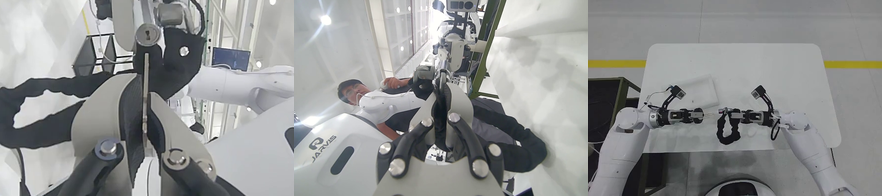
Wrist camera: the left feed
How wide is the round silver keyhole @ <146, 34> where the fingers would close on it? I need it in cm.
1.7 cm.
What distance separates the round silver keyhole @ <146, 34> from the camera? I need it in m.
0.164 m.
